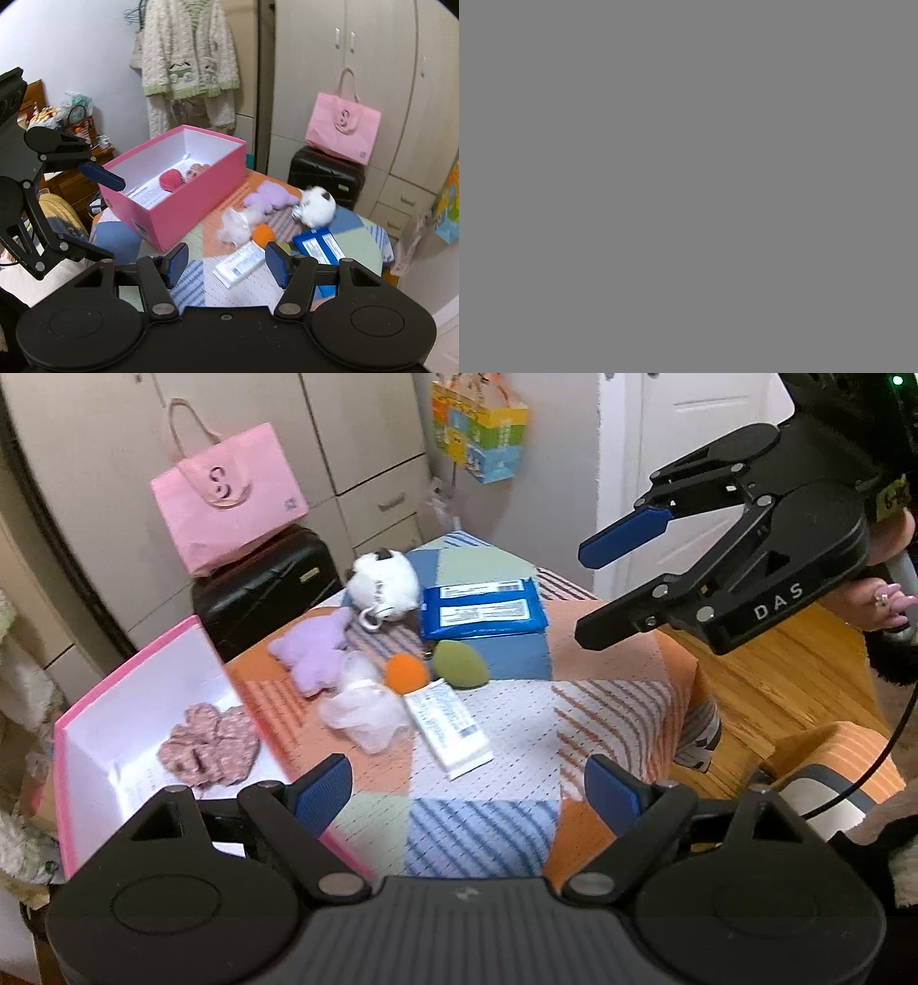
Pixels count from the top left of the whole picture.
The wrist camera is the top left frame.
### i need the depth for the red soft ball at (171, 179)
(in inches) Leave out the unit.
19.4

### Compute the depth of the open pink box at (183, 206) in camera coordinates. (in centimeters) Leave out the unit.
37.1

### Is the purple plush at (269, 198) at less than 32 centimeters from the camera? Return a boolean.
False

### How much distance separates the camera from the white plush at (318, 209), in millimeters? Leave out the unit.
379

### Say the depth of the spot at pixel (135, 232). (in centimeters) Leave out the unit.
39.4

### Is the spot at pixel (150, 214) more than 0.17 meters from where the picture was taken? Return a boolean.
True

